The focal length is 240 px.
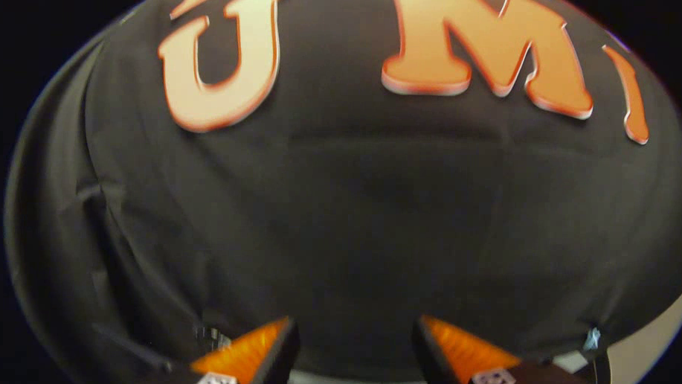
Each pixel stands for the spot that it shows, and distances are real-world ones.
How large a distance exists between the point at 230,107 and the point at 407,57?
28.6 cm

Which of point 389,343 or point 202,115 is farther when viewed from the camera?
point 389,343

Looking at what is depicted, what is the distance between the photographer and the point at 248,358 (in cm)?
8.4

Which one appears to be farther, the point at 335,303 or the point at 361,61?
the point at 335,303

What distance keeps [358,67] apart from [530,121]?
267 mm

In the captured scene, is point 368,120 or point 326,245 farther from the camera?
point 326,245

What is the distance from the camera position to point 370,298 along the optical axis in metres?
0.451

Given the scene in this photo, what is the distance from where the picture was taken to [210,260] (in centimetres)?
51.4

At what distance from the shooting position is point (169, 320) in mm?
569

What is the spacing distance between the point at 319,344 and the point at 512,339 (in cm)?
55.0

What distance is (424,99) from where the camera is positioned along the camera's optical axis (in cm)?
30.1

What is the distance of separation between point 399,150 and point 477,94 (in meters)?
0.154

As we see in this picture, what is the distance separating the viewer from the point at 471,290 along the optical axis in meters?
0.397

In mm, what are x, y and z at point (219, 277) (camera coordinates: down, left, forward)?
(235, 317, 532)

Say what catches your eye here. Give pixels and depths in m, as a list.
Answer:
- black cloth wall (348, 221): 0.393 m

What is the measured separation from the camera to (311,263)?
17.47 inches

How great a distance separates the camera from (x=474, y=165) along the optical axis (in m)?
0.318

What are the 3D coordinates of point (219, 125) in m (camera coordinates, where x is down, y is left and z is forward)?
(-0.142, 0.211, 0.378)
